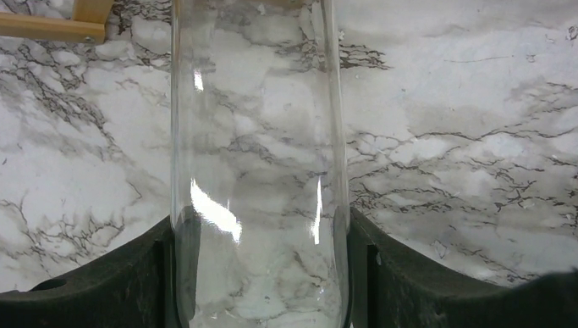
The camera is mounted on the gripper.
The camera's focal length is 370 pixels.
Query: I want the depth gap: how far behind the surface at <492, 217> is the surface at <20, 70>? Reply in plain English.
Result: Compared with the surface at <492, 217>, the surface at <20, 70> is farther from the lens by 7.0 cm.
Query: What is the depth value of the surface at <458, 66>? Reply in plain English.
Result: The surface at <458, 66> sits 22.3 cm from the camera.
Query: Estimate the distance from the camera to the surface at <2, 21>. Reply in plain English.
Result: The distance from the camera to the surface at <2, 21> is 22.5 cm.
Query: the surface at <385, 185> further than 10 cm from cam
(Y/N)
Result: Y
Query: Need depth of the surface at <407, 134> from the camera. Reply in plain English.
Result: From the viewpoint of this photo, the surface at <407, 134> is 22.9 cm away.
Query: In this picture, how far from the camera is the surface at <565, 169>? Reply in plain English.
Result: The range from the camera to the surface at <565, 169> is 21.1 cm.
